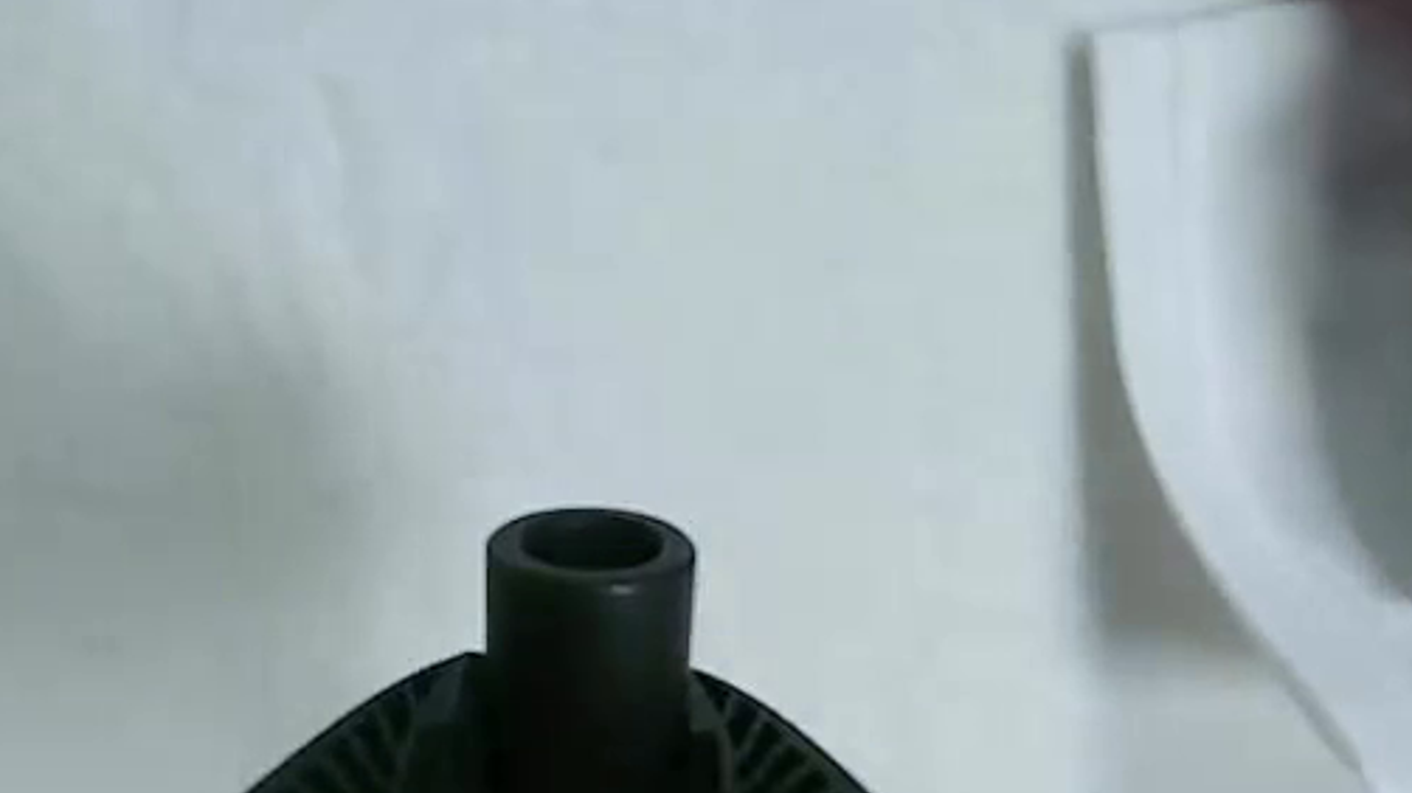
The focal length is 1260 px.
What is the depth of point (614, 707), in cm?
12.2
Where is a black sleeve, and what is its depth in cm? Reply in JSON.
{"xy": [586, 667], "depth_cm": 12.0}
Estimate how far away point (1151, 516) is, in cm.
17.8
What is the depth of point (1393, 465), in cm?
17.4
